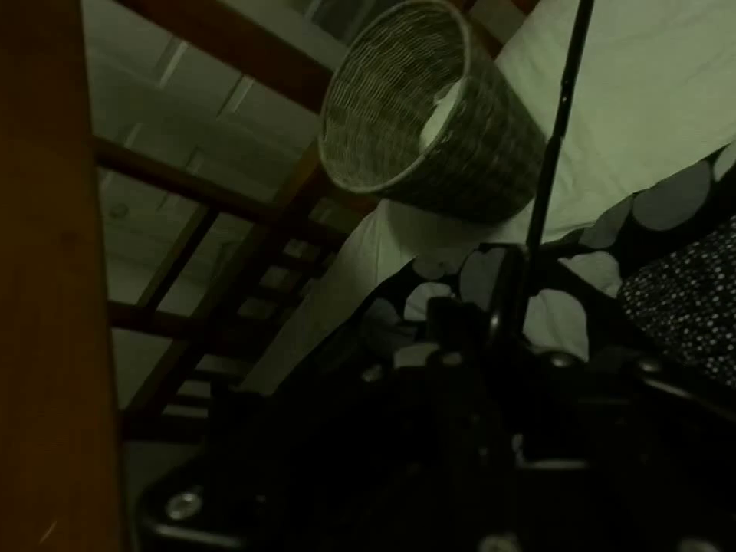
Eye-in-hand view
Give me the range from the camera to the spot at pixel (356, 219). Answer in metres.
1.22 meters
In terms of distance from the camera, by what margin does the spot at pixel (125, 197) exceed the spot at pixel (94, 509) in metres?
1.57 meters
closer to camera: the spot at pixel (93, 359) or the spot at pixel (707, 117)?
The spot at pixel (93, 359)
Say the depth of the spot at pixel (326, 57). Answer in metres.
1.71 meters
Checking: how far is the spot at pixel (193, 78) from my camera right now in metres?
1.58 meters
